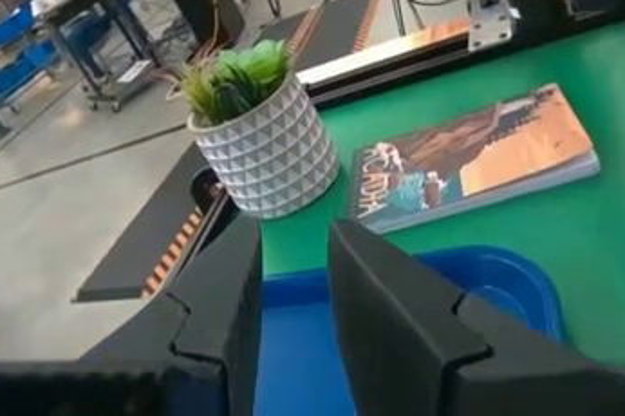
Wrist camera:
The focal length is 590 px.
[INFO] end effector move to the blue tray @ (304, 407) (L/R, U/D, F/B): Right 1.6 in / down 13.1 in / forward 11.7 in
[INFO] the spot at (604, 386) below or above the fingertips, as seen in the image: Below
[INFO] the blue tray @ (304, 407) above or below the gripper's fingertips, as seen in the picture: Below
